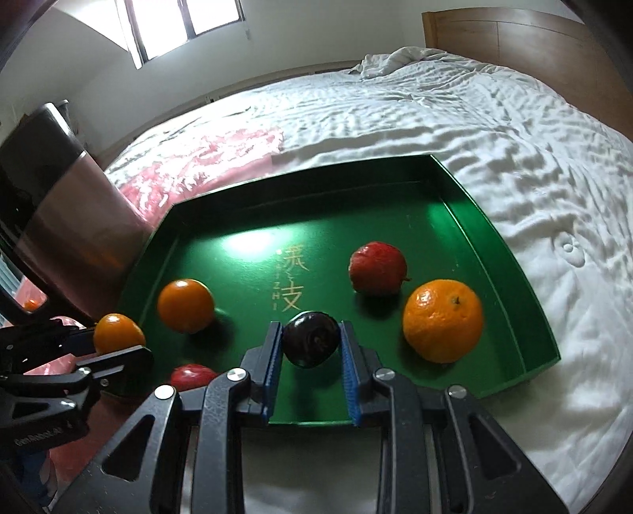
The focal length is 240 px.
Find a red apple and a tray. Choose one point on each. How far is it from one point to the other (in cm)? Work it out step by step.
Red apple: pixel (378, 269), depth: about 13.9 cm
Tray: pixel (301, 174), depth: about 23.7 cm
Difference in the image plane: about 10.7 cm
Depth difference = 23.7 - 13.9 = 9.8 cm
Distance = sqrt(difference in the image plane^2 + depth difference^2) = sqrt(10.7^2 + 9.8^2) = 14.5 cm
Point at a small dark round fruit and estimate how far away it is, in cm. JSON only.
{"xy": [313, 348], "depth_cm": 11.0}
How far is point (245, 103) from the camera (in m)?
0.799
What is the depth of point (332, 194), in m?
0.243
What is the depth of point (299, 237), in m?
0.212
